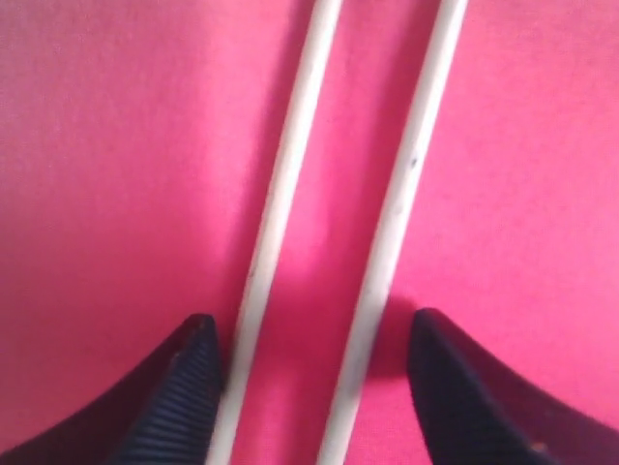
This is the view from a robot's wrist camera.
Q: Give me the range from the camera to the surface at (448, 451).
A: approx. 3.0 inches
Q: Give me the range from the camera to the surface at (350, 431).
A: approx. 5.0 inches
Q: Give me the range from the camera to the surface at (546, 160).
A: approx. 4.6 inches
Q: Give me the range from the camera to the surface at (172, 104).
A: approx. 4.7 inches
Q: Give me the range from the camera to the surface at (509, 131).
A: approx. 4.6 inches
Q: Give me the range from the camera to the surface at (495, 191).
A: approx. 4.7 inches
